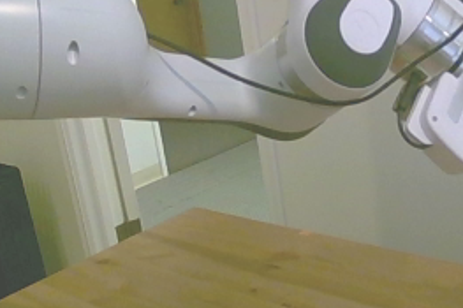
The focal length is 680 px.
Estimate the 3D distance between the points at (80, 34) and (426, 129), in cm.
32.6
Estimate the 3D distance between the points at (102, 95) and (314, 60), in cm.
17.6
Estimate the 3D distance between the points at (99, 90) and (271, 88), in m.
0.188
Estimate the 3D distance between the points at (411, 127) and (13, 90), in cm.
34.9
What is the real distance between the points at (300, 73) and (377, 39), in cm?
7.2
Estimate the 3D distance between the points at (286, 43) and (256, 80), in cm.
6.6
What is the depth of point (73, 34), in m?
0.452
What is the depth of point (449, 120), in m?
0.643
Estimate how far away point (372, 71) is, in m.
0.579
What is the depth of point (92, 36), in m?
0.460
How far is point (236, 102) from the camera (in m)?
0.646
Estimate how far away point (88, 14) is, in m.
0.460
